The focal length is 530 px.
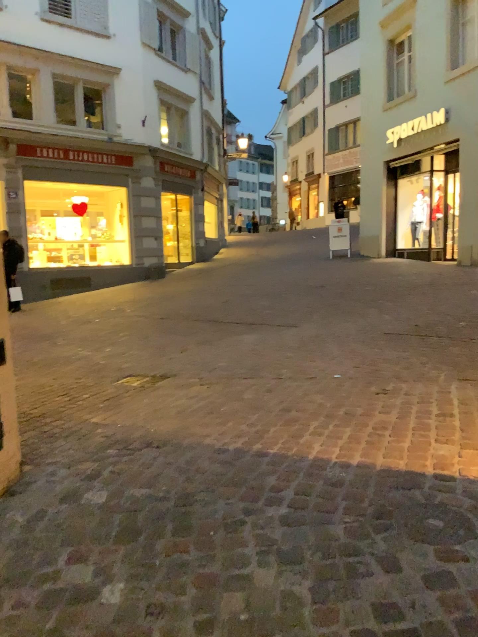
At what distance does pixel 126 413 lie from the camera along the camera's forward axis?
374 cm

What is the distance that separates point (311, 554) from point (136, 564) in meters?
0.63

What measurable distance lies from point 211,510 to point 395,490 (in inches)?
31.6

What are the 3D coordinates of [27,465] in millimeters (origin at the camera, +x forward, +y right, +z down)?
(2838, -1131, 826)

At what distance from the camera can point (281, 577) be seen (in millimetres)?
1800

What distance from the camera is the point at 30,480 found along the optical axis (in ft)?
8.73

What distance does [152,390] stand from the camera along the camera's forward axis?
14.2ft

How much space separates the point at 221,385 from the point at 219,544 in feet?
7.70

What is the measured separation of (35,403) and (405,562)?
318 cm

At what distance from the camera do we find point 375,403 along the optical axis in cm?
353

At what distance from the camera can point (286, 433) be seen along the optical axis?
3.08 meters

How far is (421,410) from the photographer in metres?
3.31

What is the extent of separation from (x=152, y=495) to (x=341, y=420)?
4.34 ft

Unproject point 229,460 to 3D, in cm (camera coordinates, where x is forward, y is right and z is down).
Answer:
(277, -5, 78)

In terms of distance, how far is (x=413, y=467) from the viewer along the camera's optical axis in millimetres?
2512

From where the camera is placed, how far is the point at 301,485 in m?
2.41

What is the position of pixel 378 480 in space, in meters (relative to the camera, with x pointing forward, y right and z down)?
(2.41, 0.64, 0.77)
